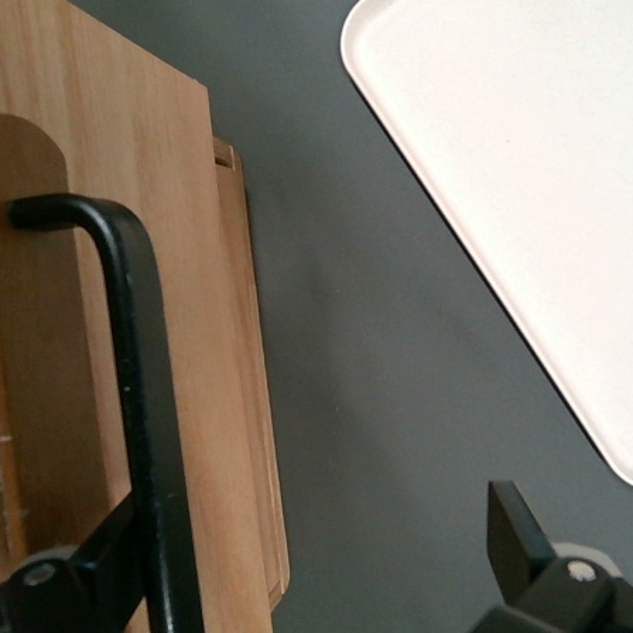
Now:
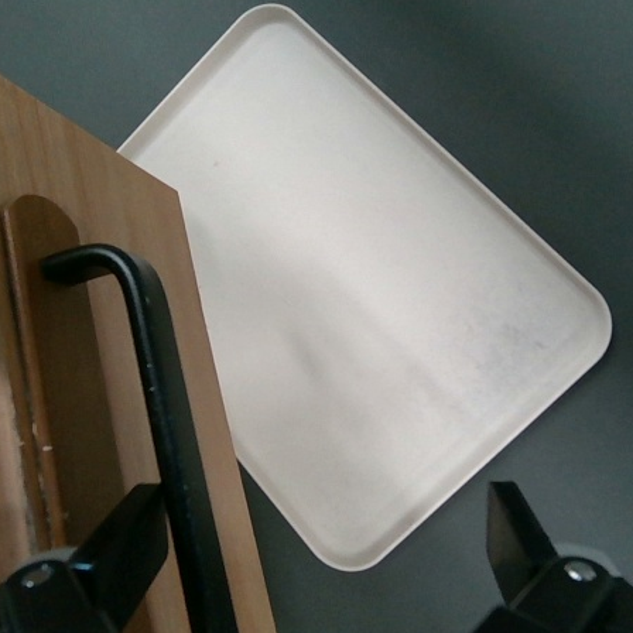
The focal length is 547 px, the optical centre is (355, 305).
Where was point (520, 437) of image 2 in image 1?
out of view
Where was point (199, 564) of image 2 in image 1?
moved
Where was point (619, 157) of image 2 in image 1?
out of view
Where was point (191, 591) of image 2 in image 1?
moved
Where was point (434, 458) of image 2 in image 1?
out of view
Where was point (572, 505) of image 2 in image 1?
out of view
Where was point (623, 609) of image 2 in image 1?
on the gripper
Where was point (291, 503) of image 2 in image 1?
[583, 409]
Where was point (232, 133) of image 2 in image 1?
out of view
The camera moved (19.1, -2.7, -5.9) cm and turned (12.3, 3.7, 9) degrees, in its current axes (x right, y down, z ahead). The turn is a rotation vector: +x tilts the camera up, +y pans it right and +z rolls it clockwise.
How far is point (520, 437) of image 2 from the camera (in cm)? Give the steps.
Match in image 1: out of view, so can't triangulate
Depth ≈ 37.8 cm
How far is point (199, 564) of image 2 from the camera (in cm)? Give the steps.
Match in image 1: it moved, so can't triangulate
Depth ≈ 13.7 cm
